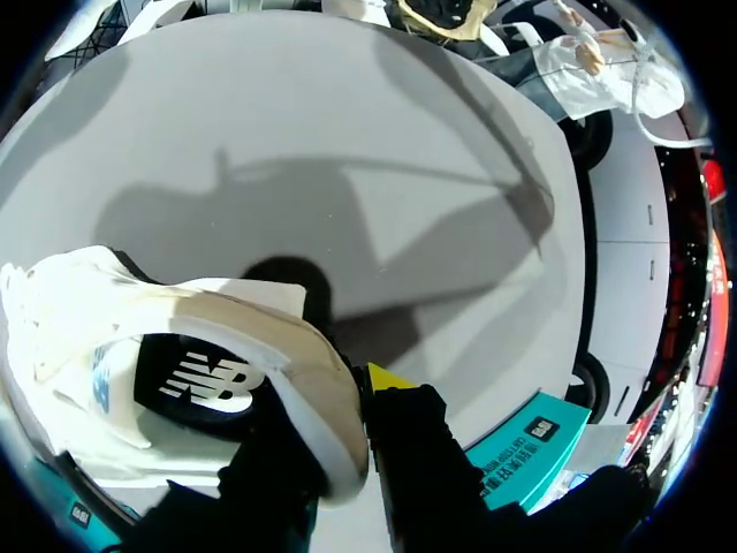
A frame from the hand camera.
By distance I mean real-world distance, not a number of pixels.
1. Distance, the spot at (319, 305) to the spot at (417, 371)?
0.122 meters
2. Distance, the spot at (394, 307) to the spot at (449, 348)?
0.089 meters
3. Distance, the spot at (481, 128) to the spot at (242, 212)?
0.307 meters
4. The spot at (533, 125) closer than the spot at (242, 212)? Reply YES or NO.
NO
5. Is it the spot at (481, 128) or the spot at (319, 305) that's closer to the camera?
the spot at (319, 305)
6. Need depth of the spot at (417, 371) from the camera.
0.227 meters
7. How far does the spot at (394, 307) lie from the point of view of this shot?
0.212 meters
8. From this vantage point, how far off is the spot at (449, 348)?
0.243 meters
